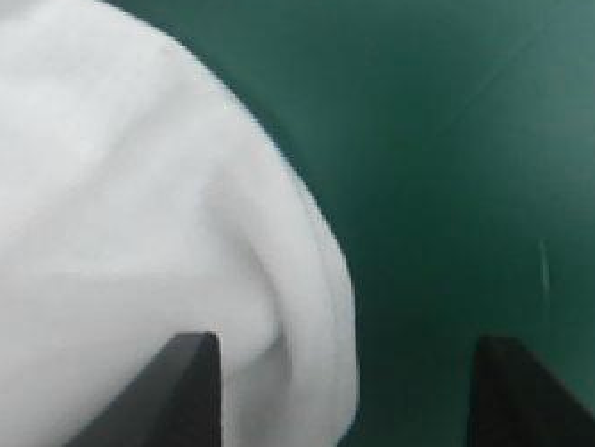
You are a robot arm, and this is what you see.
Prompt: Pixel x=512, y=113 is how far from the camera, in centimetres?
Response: About 13.4 cm.

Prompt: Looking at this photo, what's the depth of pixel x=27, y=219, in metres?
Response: The depth is 0.132 m.

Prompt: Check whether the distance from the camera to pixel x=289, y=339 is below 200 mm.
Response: yes

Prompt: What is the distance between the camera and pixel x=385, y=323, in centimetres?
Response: Roughly 14.3 cm from the viewpoint.

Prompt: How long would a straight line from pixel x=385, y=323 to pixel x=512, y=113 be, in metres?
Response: Approximately 0.039 m.

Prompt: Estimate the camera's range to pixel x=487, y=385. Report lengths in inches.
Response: Roughly 4.3 in from the viewpoint.

